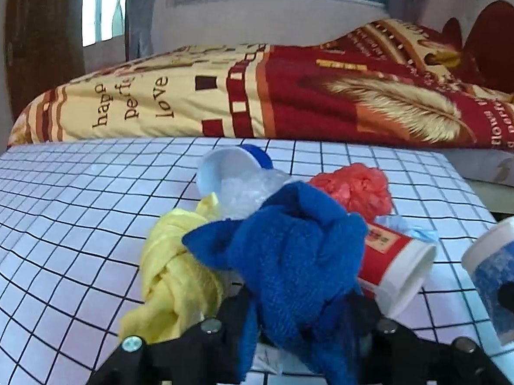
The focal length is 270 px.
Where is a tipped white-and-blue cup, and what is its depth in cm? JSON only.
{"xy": [231, 169], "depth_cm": 26.1}
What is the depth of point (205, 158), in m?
0.266
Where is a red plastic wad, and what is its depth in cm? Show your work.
Pixel: (357, 190)
Endpoints: (336, 170), (392, 210)
Size in pixels = √((392 − 336)² + (210 − 170)²) = 69 px
Actual size ≈ 7.7 cm
Depth = focal length × actual size ÷ size in pixels = 270 × 7.7 ÷ 69 = 30.1 cm
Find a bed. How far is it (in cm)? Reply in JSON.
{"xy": [262, 99], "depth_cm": 47.2}
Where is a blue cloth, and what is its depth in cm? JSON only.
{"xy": [301, 260], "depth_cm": 11.2}
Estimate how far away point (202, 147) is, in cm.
43.3
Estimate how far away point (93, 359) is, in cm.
14.1
